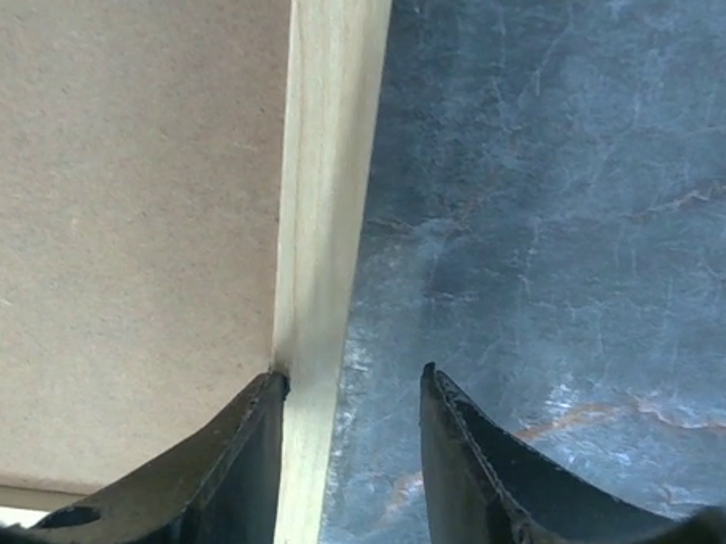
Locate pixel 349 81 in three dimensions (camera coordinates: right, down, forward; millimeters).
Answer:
(-2, -32, 120)

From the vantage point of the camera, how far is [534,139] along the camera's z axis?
0.134 m

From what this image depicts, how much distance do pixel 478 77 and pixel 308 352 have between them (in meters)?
0.066

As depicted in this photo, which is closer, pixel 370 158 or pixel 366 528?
pixel 370 158

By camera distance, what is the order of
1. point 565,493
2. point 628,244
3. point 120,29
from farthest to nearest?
point 628,244 → point 120,29 → point 565,493

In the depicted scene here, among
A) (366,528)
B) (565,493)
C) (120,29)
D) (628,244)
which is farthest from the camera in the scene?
(366,528)

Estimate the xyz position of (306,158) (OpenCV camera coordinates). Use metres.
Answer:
(-0.010, -0.021, 0.126)

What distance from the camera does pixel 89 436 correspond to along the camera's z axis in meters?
0.175

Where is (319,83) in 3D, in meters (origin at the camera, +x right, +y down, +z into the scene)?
(-0.007, -0.032, 0.119)

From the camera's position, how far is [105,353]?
0.522ft

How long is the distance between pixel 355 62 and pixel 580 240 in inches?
2.43

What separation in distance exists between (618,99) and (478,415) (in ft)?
0.212

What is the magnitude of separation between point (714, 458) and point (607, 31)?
0.396 feet

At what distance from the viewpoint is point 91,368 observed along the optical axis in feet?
0.531

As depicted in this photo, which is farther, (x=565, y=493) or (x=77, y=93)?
(x=77, y=93)

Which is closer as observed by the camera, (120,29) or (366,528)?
(120,29)

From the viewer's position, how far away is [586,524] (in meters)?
0.067

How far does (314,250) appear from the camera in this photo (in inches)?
5.37

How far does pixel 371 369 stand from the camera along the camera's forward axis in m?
0.168

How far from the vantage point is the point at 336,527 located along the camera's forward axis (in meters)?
0.205

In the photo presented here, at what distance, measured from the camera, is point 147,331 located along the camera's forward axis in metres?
0.155

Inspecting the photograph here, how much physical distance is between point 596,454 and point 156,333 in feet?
0.386
